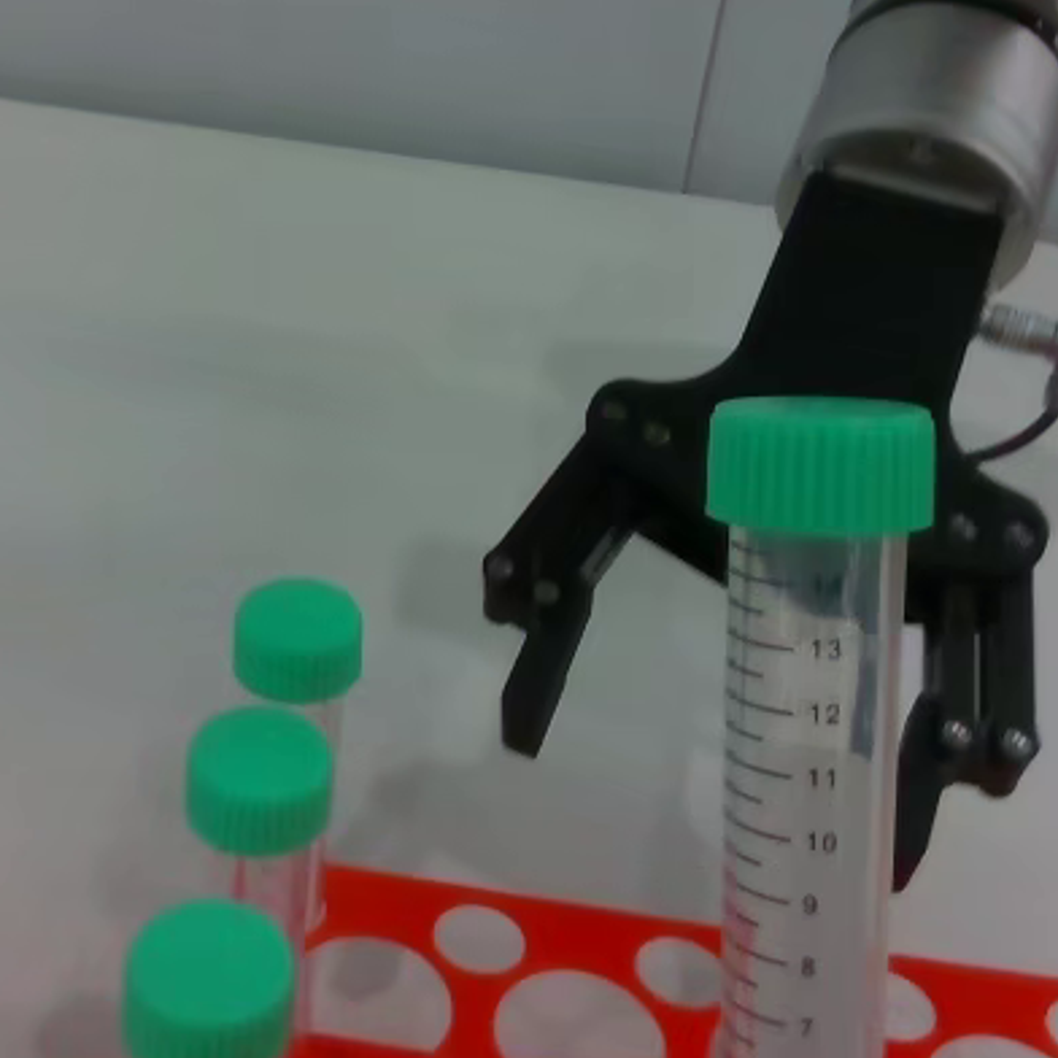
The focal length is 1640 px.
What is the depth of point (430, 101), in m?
0.768
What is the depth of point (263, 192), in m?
0.715
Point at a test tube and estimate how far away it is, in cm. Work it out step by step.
Location: (209, 981)
Edges: (125, 993), (292, 993)
Apparent size = 292 - 125 = 167 px
Real size ~ 2.0 cm
Distance from the camera = focal length * real size / apparent size = 1640 * 2.0 / 167 = 19.6 cm
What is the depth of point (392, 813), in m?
0.393
